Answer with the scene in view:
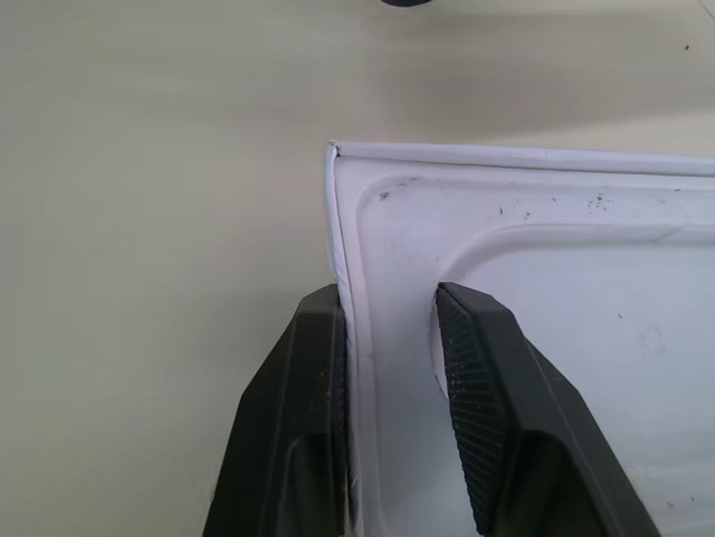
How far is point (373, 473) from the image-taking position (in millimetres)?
83

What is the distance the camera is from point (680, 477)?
0.101 meters

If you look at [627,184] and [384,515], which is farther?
[627,184]

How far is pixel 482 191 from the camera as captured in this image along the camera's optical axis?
0.370ft

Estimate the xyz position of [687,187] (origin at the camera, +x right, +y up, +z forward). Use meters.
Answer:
(0.097, 0.023, 0.126)

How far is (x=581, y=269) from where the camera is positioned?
116 millimetres

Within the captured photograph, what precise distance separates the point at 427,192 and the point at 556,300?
43 millimetres

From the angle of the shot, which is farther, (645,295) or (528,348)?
(645,295)

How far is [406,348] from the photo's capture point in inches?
3.71

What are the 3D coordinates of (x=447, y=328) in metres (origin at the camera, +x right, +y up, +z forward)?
(0.018, -0.012, 0.084)

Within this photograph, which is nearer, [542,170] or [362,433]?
[362,433]

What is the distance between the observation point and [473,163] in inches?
4.44

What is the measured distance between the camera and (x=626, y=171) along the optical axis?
0.403 ft

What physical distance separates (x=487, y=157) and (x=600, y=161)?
35 millimetres

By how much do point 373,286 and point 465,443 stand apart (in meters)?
0.037

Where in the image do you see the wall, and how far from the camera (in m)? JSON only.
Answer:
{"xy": [349, 213], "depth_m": 0.101}

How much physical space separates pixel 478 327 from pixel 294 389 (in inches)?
1.22

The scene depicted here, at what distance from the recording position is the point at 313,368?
0.067 meters
